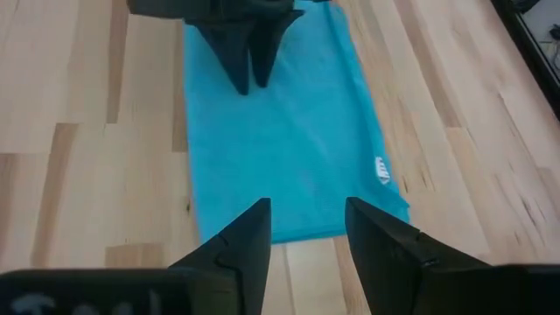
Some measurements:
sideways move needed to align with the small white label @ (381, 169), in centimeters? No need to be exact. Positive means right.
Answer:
+9
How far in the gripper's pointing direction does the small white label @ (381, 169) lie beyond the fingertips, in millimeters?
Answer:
173
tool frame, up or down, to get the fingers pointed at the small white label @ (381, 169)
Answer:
down
